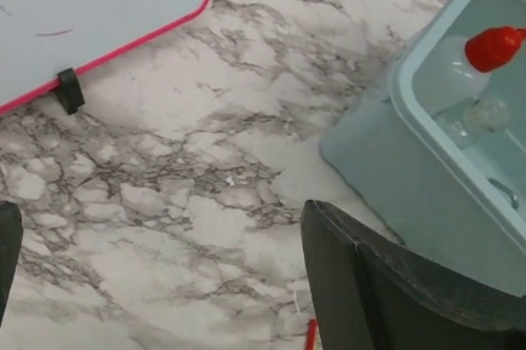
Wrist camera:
(1) To place a caption next to the red cap seen at [492, 46] inside the gap between the red cap seen at [492, 46] and the gripper, should it sit to the left or right of the red cap seen at [492, 46]?
Solution: left
(2) Which half of the picture (right or left) would you mask so that the red cap seen at [492, 46] stays visible?
Solution: left
